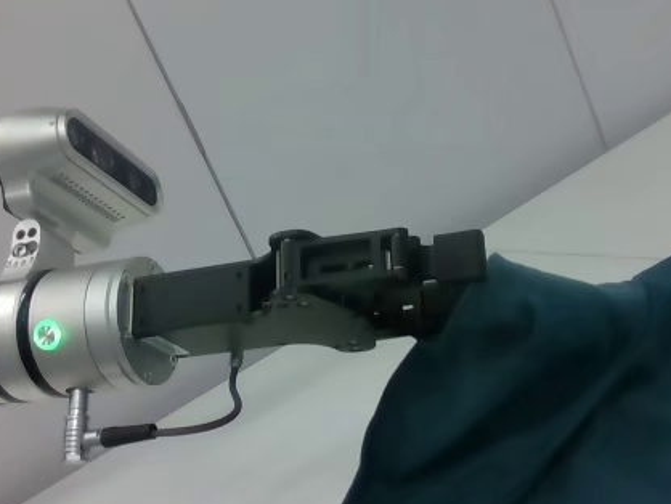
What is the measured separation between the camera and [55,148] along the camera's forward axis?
1.448ft

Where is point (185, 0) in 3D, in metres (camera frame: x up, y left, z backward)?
(0.217, 0.130, -0.846)

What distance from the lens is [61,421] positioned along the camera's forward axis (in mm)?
833

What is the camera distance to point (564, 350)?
1.480 ft

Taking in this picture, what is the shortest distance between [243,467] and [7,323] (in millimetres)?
271

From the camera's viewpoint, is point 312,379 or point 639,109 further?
point 639,109

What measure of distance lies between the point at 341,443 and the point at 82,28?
1.393 feet

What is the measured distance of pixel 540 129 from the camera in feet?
3.254

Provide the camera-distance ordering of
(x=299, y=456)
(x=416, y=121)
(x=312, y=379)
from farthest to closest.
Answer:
(x=416, y=121) > (x=312, y=379) > (x=299, y=456)

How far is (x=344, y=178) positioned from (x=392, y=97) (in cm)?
9.1

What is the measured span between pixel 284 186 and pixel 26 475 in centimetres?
33.7

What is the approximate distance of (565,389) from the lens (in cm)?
45.9

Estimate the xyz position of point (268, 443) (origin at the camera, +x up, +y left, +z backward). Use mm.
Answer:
(-132, 46, -668)

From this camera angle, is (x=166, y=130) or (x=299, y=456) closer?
(x=299, y=456)

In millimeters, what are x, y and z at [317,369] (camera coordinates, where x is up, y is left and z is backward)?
(-93, 15, -766)

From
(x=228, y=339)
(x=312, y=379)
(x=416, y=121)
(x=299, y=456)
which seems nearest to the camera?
(x=228, y=339)

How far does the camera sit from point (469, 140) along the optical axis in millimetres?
963

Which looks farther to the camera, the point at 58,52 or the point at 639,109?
the point at 639,109

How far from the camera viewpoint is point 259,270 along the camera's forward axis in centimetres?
40.2

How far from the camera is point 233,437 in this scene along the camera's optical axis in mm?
708

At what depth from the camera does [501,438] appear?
45.1 cm

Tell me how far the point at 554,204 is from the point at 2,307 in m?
0.592

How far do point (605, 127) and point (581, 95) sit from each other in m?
0.045
